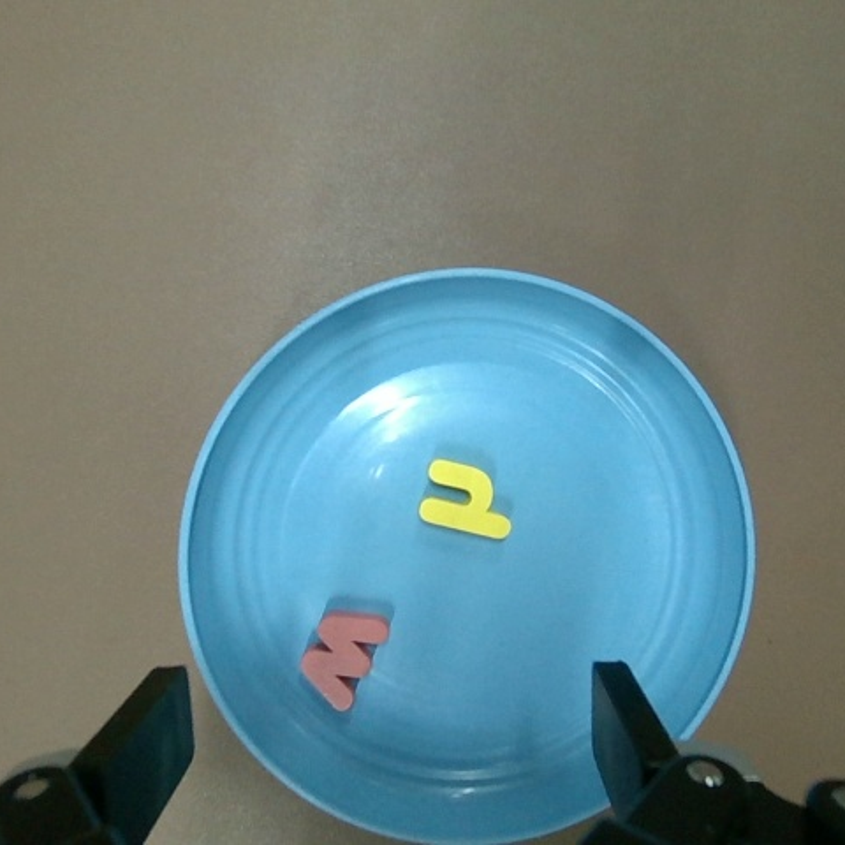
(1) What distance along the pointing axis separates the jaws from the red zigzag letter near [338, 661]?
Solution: 8 centimetres
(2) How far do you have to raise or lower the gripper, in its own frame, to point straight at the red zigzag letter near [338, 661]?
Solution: down 3 centimetres
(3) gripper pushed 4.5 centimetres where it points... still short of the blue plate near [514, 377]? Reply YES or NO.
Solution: YES
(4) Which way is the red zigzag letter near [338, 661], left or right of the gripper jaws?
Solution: left
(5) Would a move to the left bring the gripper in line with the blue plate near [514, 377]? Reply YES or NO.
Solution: NO
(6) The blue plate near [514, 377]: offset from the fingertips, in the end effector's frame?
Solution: right 4 centimetres, up 7 centimetres, forward 9 centimetres
